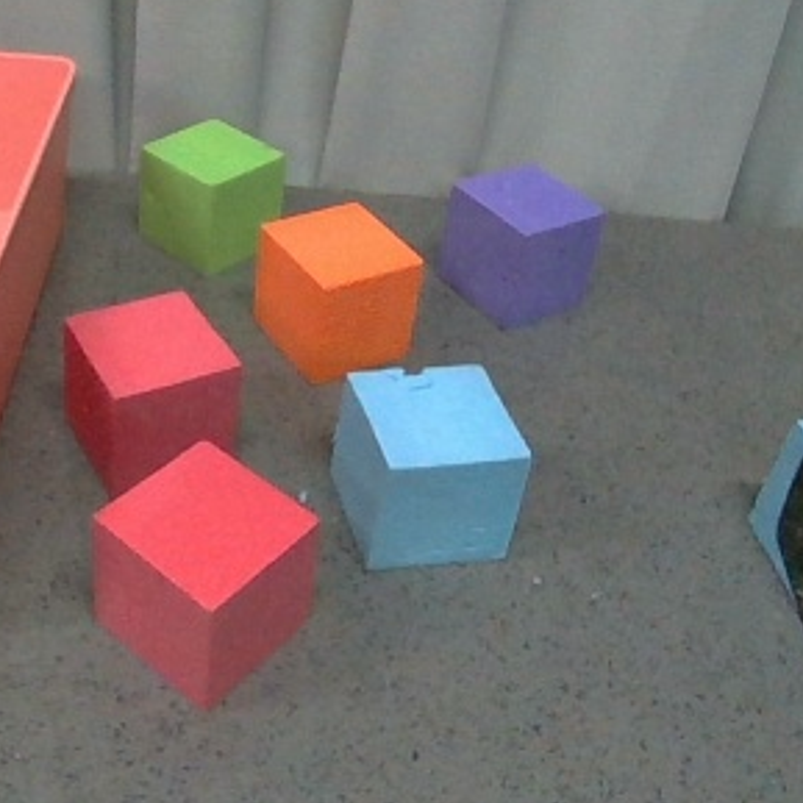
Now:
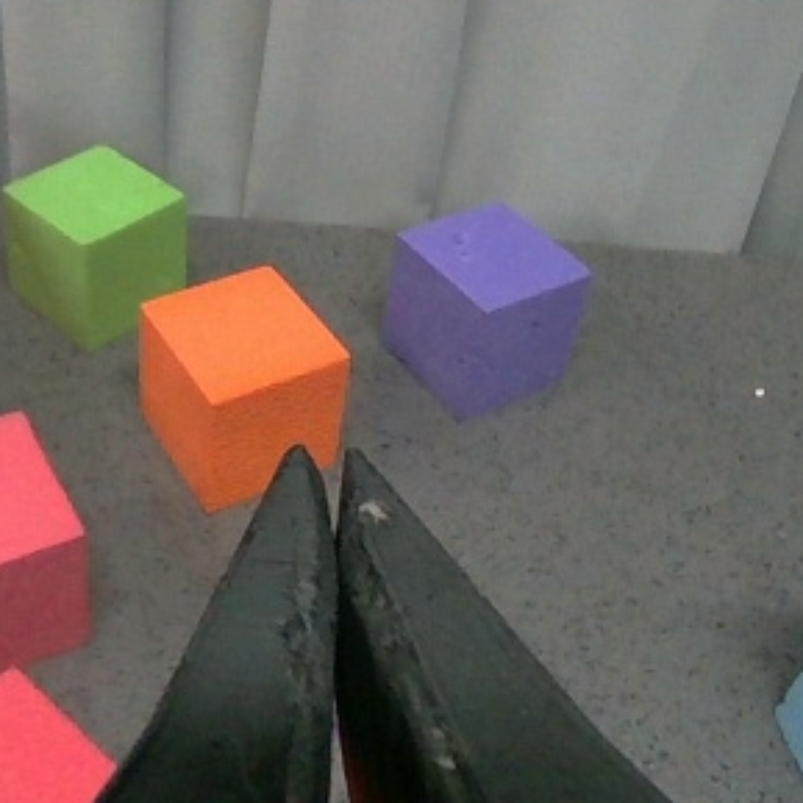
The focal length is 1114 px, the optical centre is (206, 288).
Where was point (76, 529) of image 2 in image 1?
[235, 362]
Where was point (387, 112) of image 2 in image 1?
[440, 97]
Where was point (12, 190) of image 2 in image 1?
[149, 148]
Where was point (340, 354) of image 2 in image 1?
[416, 260]
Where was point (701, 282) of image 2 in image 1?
[692, 240]
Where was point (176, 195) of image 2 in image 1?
[278, 154]
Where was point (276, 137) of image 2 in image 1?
[350, 117]
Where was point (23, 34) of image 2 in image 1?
[154, 30]
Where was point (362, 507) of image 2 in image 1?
on the gripper
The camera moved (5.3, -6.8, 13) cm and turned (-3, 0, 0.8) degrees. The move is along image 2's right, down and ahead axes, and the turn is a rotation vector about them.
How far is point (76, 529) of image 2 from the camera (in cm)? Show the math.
In image 1: (235, 362)
Lens distortion: small
With the camera's turn undone = (235, 362) rotated by (3, 0, -0.8) degrees = (236, 303)
Parallax in y = 303 - 529 = -226 px
Pixels from centre = 303 - 288 = 15 px
Depth = (focal length · move down - pixels from centre · move ahead) / parallax = (1114 · (-6.8) - 15 · 13) / (-226) = (-7575.2 - 195) / (-226) = -7770.2 / (-226) = 34.4 cm
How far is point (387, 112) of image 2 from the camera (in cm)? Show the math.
In image 1: (440, 97)
Lens distortion: small
With the camera's turn undone = (440, 97) rotated by (3, 0, -0.8) degrees = (439, 33)
Parallax in y = 33 - 112 = -79 px
Pixels from centre = 33 - 288 = -255 px
Depth = (focal length · move down - pixels from centre · move ahead) / parallax = (1114 · (-6.8) - (-255) · 13) / (-79) = (-7575.2 - (-3315)) / (-79) = -4260.2 / (-79) = 53.9 cm
